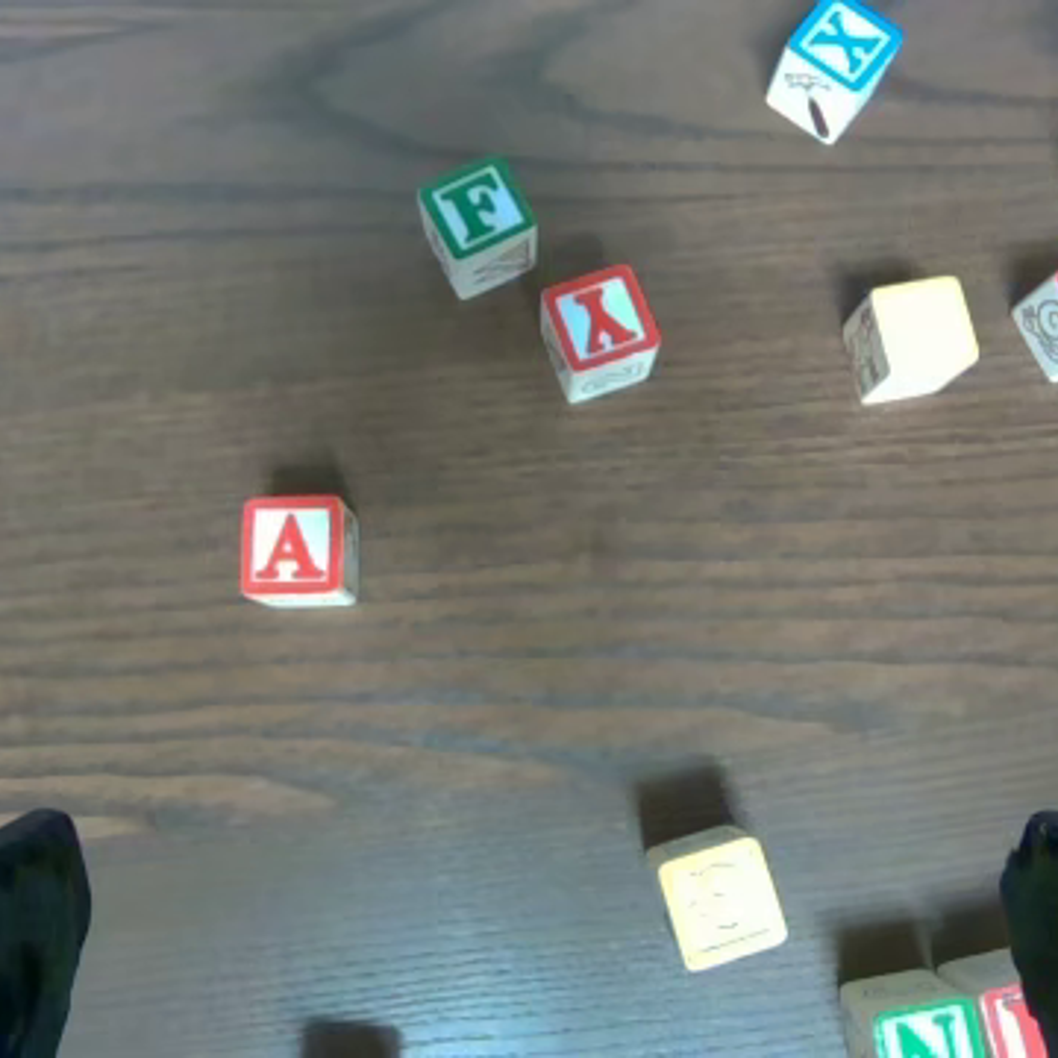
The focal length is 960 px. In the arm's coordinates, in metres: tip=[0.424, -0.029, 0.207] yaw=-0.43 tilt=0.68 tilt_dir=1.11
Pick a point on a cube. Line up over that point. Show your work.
Cube: at (298, 551)
Going straight down, the gripper lands at: (514, 784)
Offset right in the picture ~ -0.065 m
Offset up in the picture ~ 0.068 m
Picture right, in the arm's axes = (cos(yaw), sin(yaw)) = (cos(-0.43), sin(-0.43)) = (0.909, -0.417)
Picture up, in the arm's axes = (-sin(yaw), cos(yaw)) = (0.417, 0.909)
Move = offset right * picture right + offset up * picture up = -0.065 * (0.909, -0.417) + 0.068 * (0.417, 0.909) = (-0.031, 0.089) m
New position = tip + move = (0.424, -0.029) + (-0.031, 0.089) = (0.393, 0.060) m
Distance to move = sqrt((-0.031)**2 + 0.089**2) = 0.094 m
Already lined up (within 0.02 m)? 0.094 >= 0.02, so no
